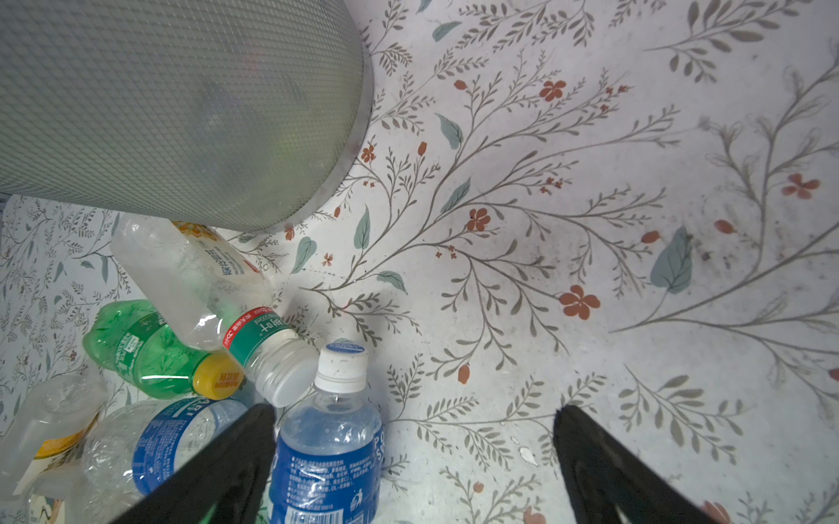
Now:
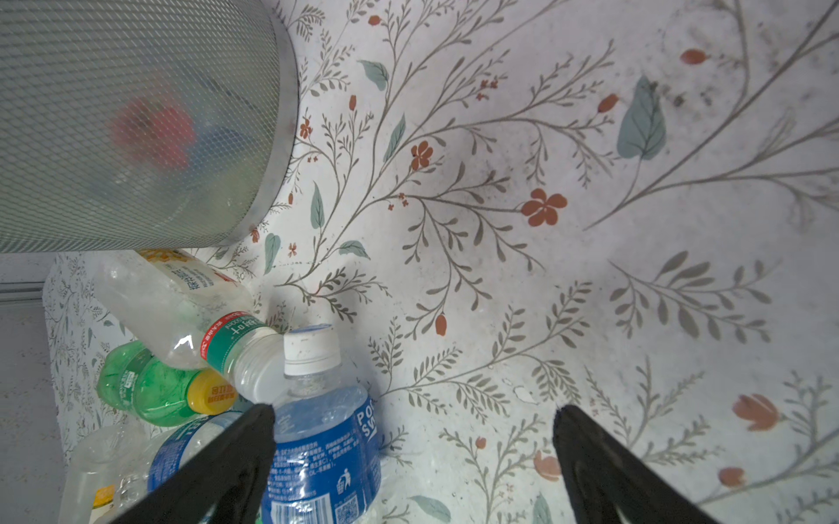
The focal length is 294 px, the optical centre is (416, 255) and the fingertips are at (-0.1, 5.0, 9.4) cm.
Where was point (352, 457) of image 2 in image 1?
[367, 479]
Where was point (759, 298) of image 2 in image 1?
[734, 429]
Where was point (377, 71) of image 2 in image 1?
[453, 130]
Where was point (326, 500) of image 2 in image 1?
[340, 515]
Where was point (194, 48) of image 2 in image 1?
[290, 53]
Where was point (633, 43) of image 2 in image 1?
[680, 198]
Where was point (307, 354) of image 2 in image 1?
[343, 374]
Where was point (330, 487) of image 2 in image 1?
[345, 504]
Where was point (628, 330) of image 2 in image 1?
[628, 425]
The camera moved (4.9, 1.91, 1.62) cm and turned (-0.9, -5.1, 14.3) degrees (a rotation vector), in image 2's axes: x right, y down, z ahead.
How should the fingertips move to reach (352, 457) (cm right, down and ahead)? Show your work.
In image 1: (367, 479)
Lens distortion: small
With the camera's turn undone = (367, 479) rotated by (0.9, 5.1, -14.3) degrees = (449, 473)
Disparity in x = 449 - 352 = 97 px
Pixels from centre = 449 - 416 = 33 px
Depth = (focal length × move right - pixels from centre × move ahead) / disparity = (294 × 4.9 - 33 × 1.62) / 97 = (1440.6 - 53.46) / 97 = 1387.14 / 97 = 14.3 cm
Right of the camera ≈ -3.1 cm
Down from the camera ≈ 9.3 cm
Offset = (right, down, depth) - fingertips = (-3.1, 9.3, 14.3) - (-0.1, 5.0, 9.4) = (-3.0, 4.3, 4.9) cm
Between the fingers? no
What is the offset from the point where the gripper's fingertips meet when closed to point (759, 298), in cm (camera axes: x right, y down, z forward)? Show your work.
In image 1: (734, 429)
Lens distortion: small
With the camera's turn undone = (734, 429) rotated by (0.9, 5.1, -14.3) degrees = (832, 347)
Disparity in x = 832 - 759 = 73 px
Pixels from centre = 832 - 416 = 416 px
Depth = (focal length × move right - pixels from centre × move ahead) / disparity = (294 × 4.9 - 416 × 1.62) / 73 = (1440.6 - 673.92) / 73 = 766.68 / 73 = 10.5 cm
Right of the camera = (x - centre x) × depth / focal length = (759 - 416) × 10.5 / 294 = 12.2 cm
Down from the camera = (y - centre y) × depth / focal length = (298 - 255) × 10.5 / 294 = 1.5 cm
Offset = (right, down, depth) - fingertips = (12.2, 1.5, 10.5) - (-0.1, 5.0, 9.4) = (12.3, -3.5, 1.1) cm
Between the fingers? no
